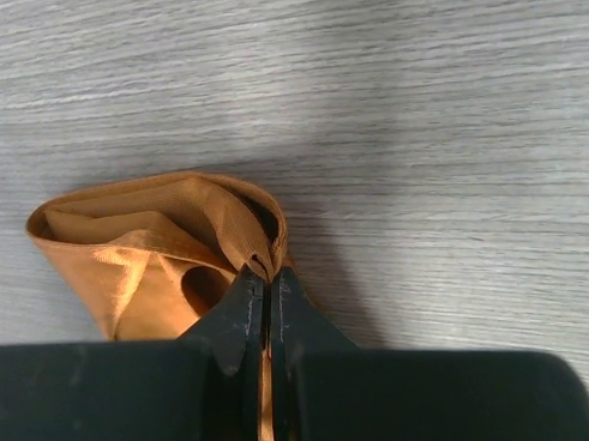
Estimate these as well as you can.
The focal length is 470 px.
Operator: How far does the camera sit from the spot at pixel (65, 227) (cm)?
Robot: Approx. 19.1 cm
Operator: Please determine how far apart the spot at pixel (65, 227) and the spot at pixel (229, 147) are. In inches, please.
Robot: Approx. 3.2 in
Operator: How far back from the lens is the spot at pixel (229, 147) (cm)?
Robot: Approx. 17.0 cm
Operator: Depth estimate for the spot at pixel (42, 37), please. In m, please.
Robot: Approx. 0.172 m
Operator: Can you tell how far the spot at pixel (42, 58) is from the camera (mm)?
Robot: Approx. 176 mm
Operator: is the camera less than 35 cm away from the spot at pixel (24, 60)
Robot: Yes
